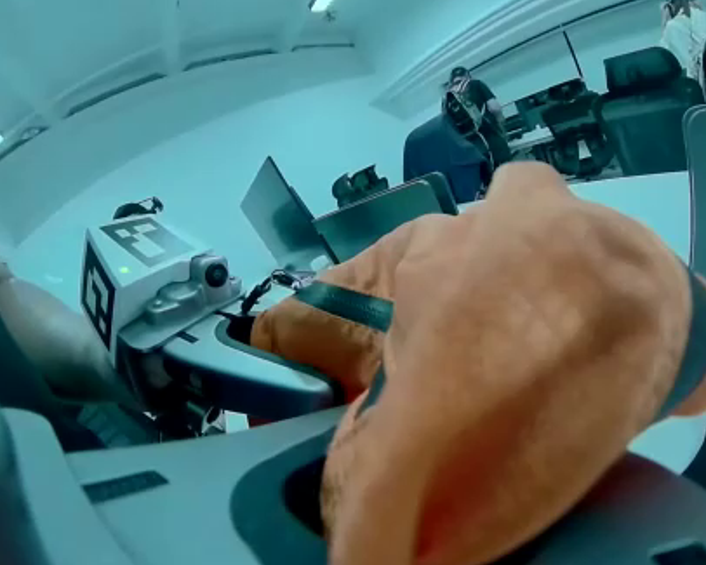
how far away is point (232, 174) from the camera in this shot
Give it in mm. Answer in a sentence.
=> From the lens, point (232, 174) is about 2615 mm away.
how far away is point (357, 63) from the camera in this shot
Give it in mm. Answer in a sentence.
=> From the lens, point (357, 63) is about 3148 mm away.
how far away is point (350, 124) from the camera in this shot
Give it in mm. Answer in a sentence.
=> From the lens, point (350, 124) is about 3114 mm away.
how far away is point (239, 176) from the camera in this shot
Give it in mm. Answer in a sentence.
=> From the lens, point (239, 176) is about 2642 mm away.
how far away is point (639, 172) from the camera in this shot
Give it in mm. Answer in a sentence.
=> From the lens, point (639, 172) is about 627 mm away.
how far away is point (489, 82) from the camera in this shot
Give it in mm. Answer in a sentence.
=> From the lens, point (489, 82) is about 2505 mm away.
